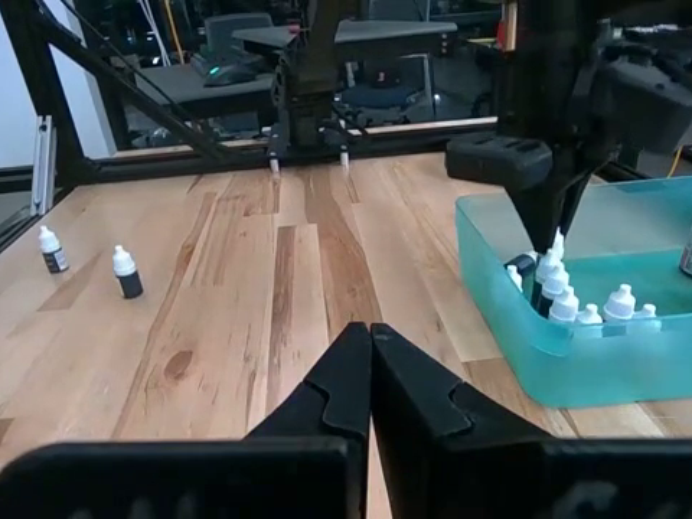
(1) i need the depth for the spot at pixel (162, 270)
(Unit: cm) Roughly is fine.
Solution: 46 cm
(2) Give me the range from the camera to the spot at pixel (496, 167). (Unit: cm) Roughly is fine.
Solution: 28 cm
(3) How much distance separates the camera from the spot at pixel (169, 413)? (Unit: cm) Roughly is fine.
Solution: 29 cm
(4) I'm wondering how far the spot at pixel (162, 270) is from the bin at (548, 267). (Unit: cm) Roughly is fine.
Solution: 35 cm
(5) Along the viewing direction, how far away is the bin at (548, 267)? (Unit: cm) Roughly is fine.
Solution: 33 cm
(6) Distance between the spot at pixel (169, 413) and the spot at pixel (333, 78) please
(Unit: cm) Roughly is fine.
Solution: 51 cm
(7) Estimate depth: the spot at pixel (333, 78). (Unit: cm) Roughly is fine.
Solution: 65 cm
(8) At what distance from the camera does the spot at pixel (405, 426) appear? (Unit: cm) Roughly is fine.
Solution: 7 cm
